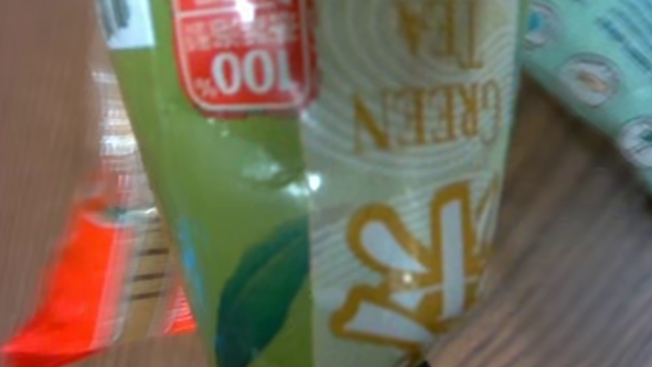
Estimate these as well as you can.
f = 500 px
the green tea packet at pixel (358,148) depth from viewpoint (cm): 5.8
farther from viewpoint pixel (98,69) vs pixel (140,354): pixel (140,354)
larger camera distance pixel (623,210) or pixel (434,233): pixel (623,210)
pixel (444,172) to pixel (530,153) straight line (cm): 10.1
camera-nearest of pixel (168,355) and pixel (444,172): pixel (444,172)
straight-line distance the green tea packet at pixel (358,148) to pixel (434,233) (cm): 1.5
